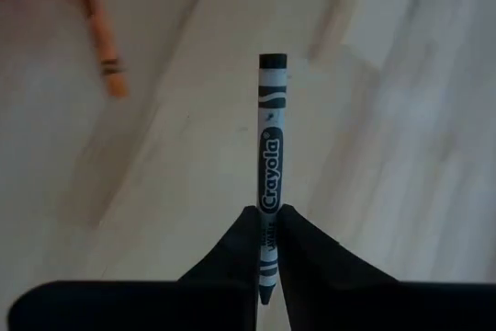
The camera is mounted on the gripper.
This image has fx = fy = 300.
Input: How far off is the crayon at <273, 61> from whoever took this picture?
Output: roughly 87 mm
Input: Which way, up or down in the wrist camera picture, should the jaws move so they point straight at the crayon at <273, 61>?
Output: up
